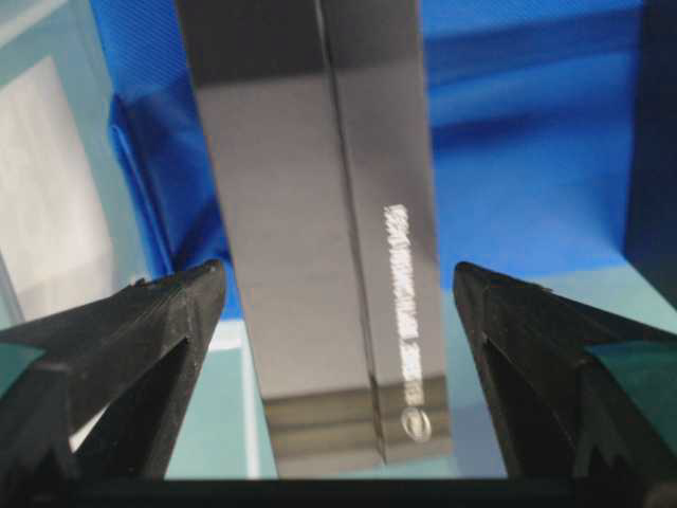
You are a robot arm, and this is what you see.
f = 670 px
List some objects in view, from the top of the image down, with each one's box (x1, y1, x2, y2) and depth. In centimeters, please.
- black rectangular box: [177, 0, 451, 476], 15.2 cm
- blue fabric bag: [91, 0, 642, 318], 24.9 cm

